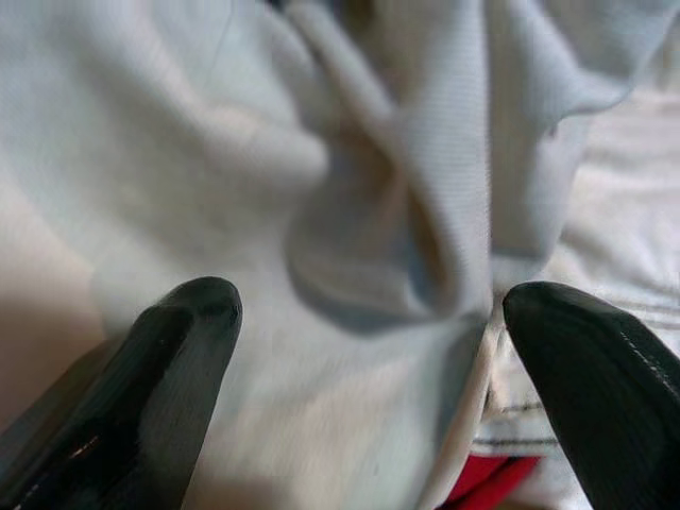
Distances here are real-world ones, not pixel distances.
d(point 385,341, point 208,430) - 0.05 m.
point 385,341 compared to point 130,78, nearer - Point 130,78.
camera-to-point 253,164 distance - 0.10 m.
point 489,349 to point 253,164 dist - 0.08 m.
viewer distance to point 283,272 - 0.11 m.
